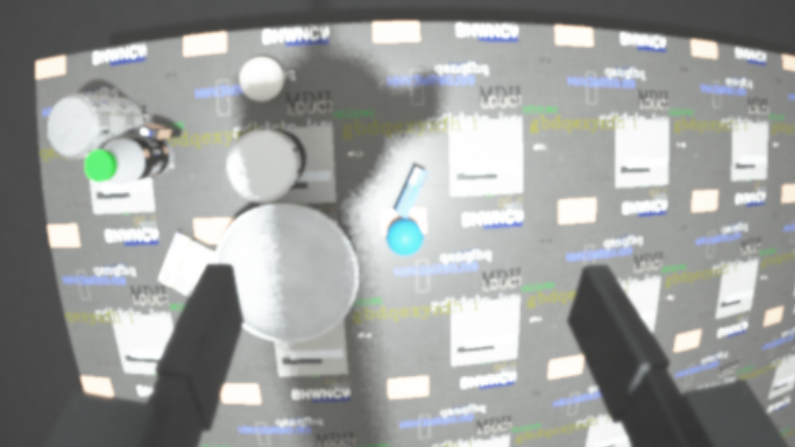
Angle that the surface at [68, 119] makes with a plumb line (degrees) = 90
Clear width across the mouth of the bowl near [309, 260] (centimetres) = 15.5
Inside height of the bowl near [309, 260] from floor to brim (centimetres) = 4.5
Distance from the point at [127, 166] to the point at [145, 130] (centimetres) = 5.3
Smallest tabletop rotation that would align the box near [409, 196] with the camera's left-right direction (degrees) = 65
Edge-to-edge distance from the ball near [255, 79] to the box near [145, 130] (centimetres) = 9.1
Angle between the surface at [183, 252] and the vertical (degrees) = 90
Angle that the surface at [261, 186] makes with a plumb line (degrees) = 90
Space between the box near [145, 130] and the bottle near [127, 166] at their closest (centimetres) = 0.7
